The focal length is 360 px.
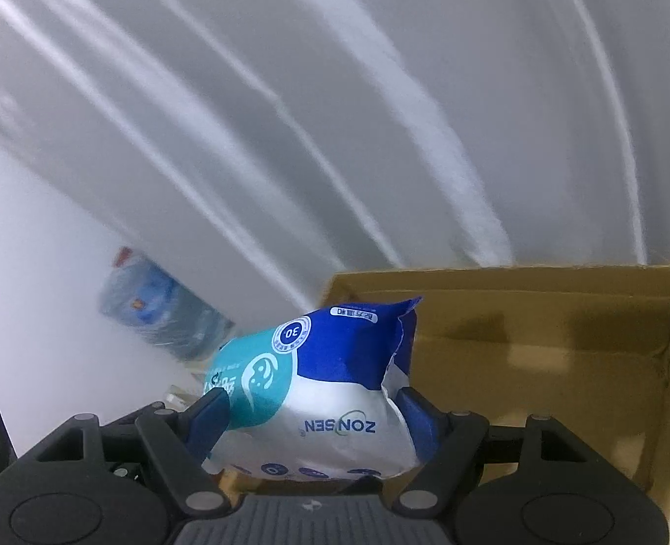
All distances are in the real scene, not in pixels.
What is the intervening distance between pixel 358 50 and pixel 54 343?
1062 mm

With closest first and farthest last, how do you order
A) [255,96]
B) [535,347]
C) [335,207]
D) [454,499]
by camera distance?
[454,499] < [535,347] < [255,96] < [335,207]

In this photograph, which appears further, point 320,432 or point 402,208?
point 402,208

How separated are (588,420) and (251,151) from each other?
0.445 meters

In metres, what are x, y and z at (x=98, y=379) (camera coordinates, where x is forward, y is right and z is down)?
(0.916, -0.728, 0.320)

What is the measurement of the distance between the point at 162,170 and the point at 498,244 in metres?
0.437

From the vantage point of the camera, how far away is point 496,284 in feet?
0.774

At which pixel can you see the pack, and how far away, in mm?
(315,389), 104 mm

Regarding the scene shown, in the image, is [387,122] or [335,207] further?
[335,207]

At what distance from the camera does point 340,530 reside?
0.045m

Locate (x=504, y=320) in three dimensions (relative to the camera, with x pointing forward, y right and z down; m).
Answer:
(0.263, 0.134, 0.036)

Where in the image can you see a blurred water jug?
(153, 311)

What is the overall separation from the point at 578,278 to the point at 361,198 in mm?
288

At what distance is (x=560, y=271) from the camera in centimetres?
19.7

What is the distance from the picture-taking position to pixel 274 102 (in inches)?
14.61

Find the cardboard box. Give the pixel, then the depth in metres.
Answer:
(561,345), 0.244 metres

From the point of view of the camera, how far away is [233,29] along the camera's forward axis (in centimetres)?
29.2

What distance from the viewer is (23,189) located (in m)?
0.689

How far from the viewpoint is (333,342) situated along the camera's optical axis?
0.111 meters

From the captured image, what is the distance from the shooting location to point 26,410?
2.390 ft
